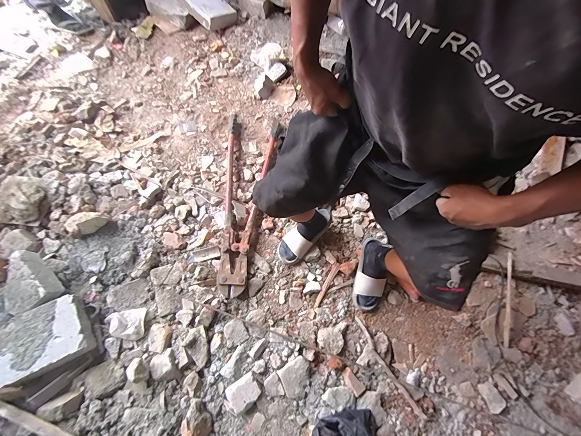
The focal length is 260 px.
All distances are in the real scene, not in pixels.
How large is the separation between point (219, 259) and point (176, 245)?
17.9 centimetres

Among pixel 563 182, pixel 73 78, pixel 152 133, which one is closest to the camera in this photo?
pixel 563 182

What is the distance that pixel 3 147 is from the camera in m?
1.18

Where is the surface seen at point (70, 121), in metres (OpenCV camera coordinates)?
(-1.040, -0.456, 1.222)

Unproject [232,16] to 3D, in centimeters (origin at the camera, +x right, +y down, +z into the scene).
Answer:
(-36.3, -126.0, 161.8)

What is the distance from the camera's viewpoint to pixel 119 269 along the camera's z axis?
0.96 metres

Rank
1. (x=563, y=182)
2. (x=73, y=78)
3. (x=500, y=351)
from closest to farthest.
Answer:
(x=563, y=182), (x=500, y=351), (x=73, y=78)

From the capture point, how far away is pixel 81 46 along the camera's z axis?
4.978 feet

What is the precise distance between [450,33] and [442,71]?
3.5 cm

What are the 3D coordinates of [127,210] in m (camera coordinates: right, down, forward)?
(-0.672, -0.029, 1.068)

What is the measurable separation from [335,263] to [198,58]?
1.39 metres

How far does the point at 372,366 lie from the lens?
0.88 m

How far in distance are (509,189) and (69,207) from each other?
1411 millimetres

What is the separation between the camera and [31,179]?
41.97 inches

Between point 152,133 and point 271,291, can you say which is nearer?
point 271,291

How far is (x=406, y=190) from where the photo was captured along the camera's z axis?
0.51 m

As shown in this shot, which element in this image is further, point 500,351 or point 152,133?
point 152,133

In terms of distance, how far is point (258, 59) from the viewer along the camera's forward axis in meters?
1.50

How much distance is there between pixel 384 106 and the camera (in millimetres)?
319

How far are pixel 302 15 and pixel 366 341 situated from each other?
36.82 inches

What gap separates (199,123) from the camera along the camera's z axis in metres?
1.30

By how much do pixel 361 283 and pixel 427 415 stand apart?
458mm

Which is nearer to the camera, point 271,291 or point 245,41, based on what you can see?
point 271,291
